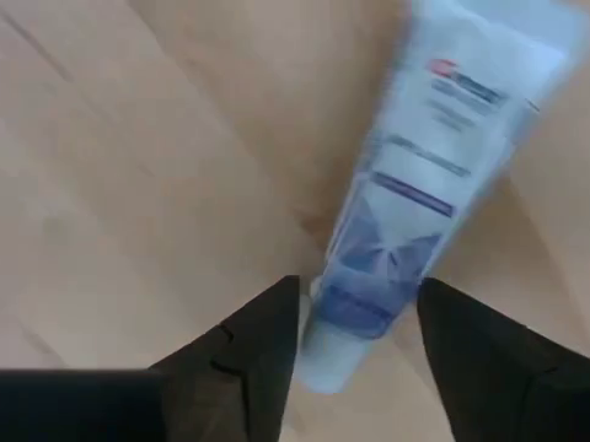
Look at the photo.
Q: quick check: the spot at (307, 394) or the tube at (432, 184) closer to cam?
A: The tube at (432, 184)
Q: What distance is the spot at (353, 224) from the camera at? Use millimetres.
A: Roughly 92 millimetres
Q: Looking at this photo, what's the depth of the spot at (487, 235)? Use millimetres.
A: Roughly 100 millimetres
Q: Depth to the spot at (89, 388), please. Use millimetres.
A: Roughly 37 millimetres
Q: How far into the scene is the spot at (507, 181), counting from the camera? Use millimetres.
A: Roughly 95 millimetres
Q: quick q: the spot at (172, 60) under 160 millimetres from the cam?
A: Yes
